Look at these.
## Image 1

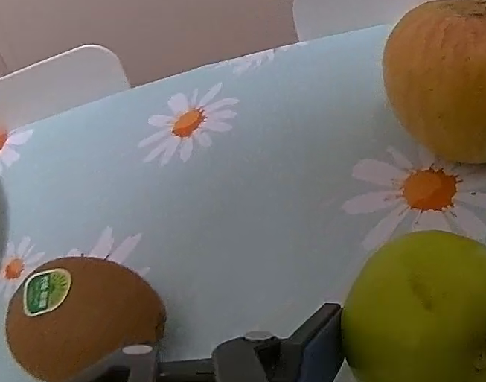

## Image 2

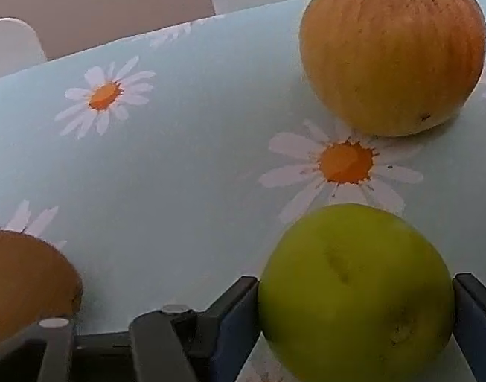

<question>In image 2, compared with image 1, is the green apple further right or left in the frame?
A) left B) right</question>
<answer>A</answer>
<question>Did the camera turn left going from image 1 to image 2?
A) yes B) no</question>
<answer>B</answer>
